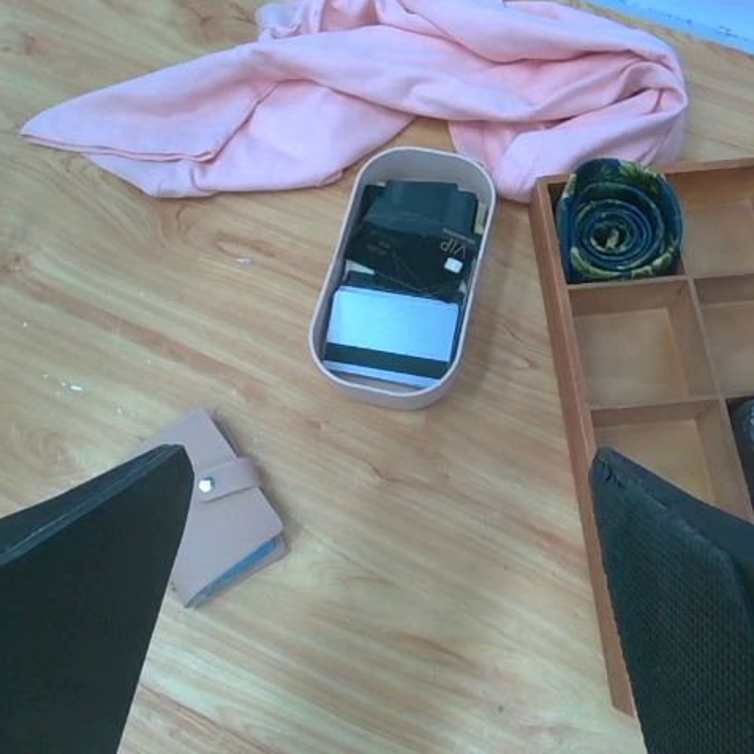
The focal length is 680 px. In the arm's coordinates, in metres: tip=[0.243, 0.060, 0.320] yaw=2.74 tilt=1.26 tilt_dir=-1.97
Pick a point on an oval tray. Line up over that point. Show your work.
Oval tray: pixel (386, 392)
Spot straight below the gripper: (408, 586)
Offset right in the image ~ -0.014 m
Offset up in the image ~ 0.115 m
Image right, in the arm's axes = (cos(yaw), sin(yaw)) = (cos(2.74), sin(2.74)) = (-0.920, 0.391)
Image up, in the arm's axes = (-sin(yaw), cos(yaw)) = (-0.391, -0.920)
Move = offset right * image right + offset up * image up = -0.014 * (-0.920, 0.391) + 0.115 * (-0.391, -0.920) = (-0.032, -0.111) m
Goal = tip + move = (0.243, 0.060) + (-0.032, -0.111) = (0.211, -0.051) m
Distance to move = sqrt((-0.032)**2 + (-0.111)**2) = 0.116 m
Lined up already (within 0.02 m)? 0.116 >= 0.02, so no
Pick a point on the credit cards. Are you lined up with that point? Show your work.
Credit cards: pixel (402, 280)
Spot straight below the gripper: (408, 586)
Offset right in the image ~ -0.005 m
Offset up in the image ~ 0.202 m
Image right, in the arm's axes = (cos(yaw), sin(yaw)) = (cos(2.74), sin(2.74)) = (-0.920, 0.391)
Image up, in the arm's axes = (-sin(yaw), cos(yaw)) = (-0.391, -0.920)
Move = offset right * image right + offset up * image up = -0.005 * (-0.920, 0.391) + 0.202 * (-0.391, -0.920) = (-0.074, -0.188) m
Goal = tip + move = (0.243, 0.060) + (-0.074, -0.188) = (0.169, -0.128) m
Distance to move = sqrt((-0.074)**2 + (-0.188)**2) = 0.202 m
Lined up (within 0.02 m)? 0.202 >= 0.02, so no
